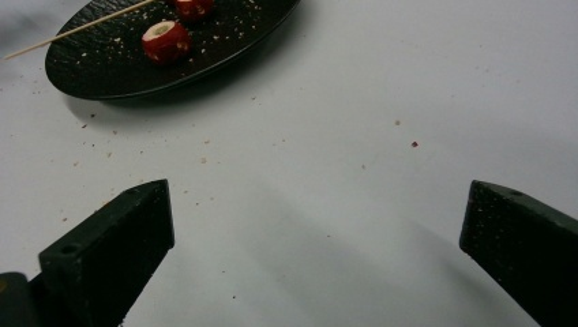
What's the length of the vector from the spot at pixel (210, 121) to the spot at pixel (191, 17)?
a. 10.7 centimeters
b. 22.5 centimeters
c. 99.3 centimeters
d. 47.3 centimeters
a

Camera-to-spot at pixel (269, 27) range?
a. 18.0 centimeters
b. 11.5 centimeters
a

Can you tell how far the spot at pixel (210, 121) is from the camera?
a. 17.6 centimeters
b. 38.1 centimeters
c. 8.1 centimeters
a

Let me know the depth of the spot at pixel (209, 312).
a. 8.0 centimeters
b. 5.6 centimeters
c. 11.4 centimeters
d. 16.2 centimeters
c

Quick one: depth of the spot at pixel (191, 17)?
a. 47.8 centimeters
b. 22.9 centimeters
b

Let me know the depth of the spot at pixel (124, 215).
a. 4.0 centimeters
b. 6.8 centimeters
b

